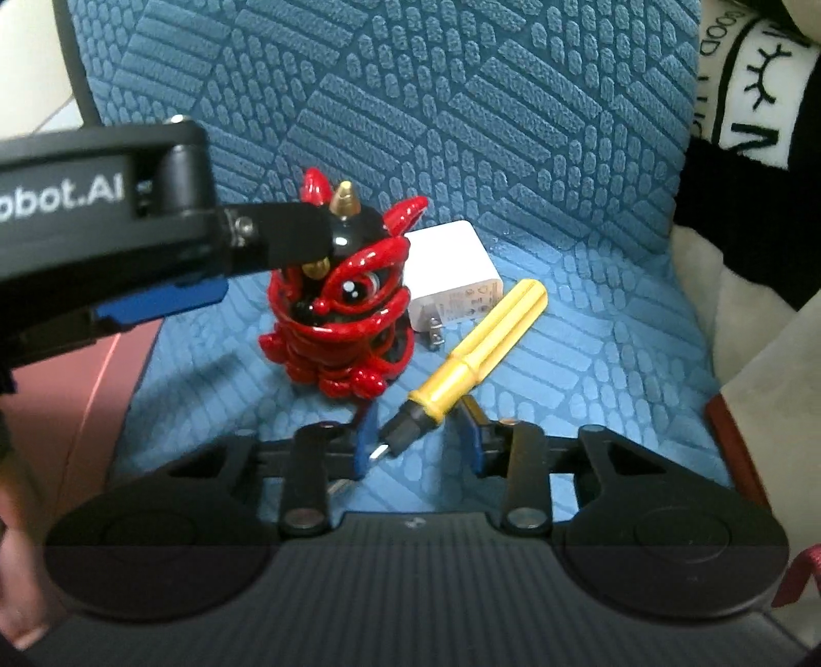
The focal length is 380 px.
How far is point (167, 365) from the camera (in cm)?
22.3
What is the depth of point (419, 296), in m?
0.19
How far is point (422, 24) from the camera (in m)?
0.15
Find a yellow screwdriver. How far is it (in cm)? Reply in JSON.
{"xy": [477, 349], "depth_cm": 18.5}
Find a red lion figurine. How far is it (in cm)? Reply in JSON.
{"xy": [340, 318], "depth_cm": 14.7}
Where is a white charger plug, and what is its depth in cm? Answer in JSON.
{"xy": [454, 277], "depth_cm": 19.9}
